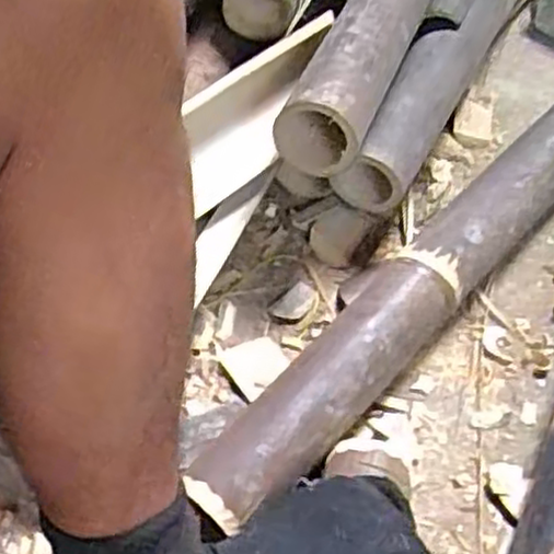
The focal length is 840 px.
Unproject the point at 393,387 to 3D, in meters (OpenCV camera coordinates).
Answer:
(0.092, 0.087, 0.667)

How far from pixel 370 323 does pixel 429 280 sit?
63mm

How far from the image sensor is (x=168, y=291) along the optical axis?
0.355 meters

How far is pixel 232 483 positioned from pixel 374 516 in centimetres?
9.4

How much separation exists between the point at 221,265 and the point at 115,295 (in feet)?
1.197

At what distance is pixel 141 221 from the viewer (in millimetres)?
329

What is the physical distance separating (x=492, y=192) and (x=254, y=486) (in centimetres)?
32.5

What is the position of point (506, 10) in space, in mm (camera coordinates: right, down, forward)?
(244, -284, 899)

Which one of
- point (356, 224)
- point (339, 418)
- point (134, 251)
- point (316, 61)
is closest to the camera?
point (134, 251)

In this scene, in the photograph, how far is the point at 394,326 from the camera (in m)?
0.619

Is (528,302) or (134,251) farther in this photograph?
(528,302)

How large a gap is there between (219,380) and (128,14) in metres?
0.429

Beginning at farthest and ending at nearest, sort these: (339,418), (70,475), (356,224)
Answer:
1. (356,224)
2. (339,418)
3. (70,475)

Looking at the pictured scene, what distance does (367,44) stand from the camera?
661 mm

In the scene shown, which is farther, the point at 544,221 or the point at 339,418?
the point at 544,221

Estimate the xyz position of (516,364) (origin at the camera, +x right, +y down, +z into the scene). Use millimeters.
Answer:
(194, 71, 686)

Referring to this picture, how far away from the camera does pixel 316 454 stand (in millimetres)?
570

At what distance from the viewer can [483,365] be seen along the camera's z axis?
681mm

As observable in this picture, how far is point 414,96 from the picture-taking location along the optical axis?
0.754m

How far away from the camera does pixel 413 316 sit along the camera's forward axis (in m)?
0.620

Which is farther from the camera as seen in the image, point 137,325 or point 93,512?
point 93,512

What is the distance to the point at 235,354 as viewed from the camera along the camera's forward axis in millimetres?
676

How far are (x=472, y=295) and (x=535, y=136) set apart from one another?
16.2 centimetres
